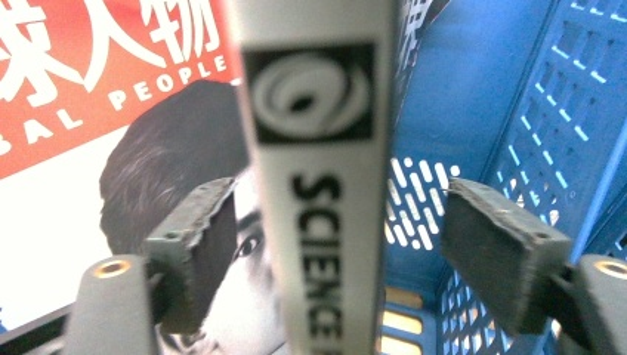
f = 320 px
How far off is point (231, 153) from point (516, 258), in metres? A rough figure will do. 0.12
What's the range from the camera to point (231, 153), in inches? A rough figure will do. 6
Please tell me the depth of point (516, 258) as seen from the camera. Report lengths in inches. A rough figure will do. 3
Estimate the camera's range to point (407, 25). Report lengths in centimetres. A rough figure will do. 16
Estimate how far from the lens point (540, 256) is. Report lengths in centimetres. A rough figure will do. 6
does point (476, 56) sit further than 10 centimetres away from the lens yes
